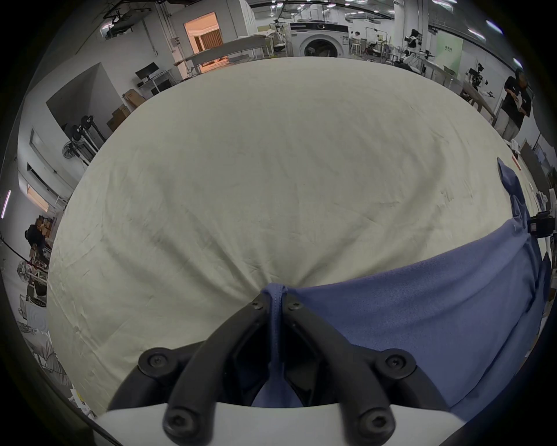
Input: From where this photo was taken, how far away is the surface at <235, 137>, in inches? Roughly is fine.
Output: around 7 inches
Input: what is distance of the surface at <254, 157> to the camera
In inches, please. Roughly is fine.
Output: around 6 inches
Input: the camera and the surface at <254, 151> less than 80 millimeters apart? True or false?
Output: false
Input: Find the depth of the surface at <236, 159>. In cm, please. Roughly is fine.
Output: around 16 centimeters
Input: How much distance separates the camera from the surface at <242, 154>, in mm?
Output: around 157 millimeters
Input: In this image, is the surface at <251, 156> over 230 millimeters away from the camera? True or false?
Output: false
